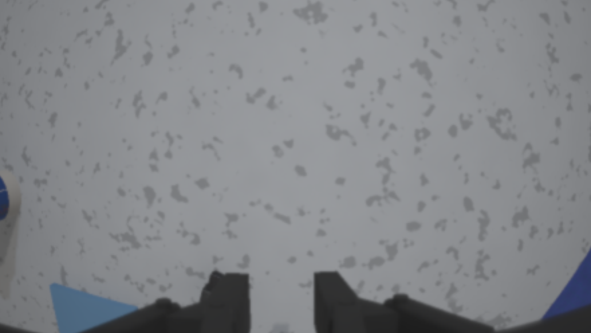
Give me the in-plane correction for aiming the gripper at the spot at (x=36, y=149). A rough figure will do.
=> 20 cm to the left and 6 cm up
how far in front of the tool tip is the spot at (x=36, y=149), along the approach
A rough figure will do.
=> About 11 cm
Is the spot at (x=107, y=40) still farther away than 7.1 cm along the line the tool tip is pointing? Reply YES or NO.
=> YES
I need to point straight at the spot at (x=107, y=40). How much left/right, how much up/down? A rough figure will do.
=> 12 cm to the left and 14 cm up
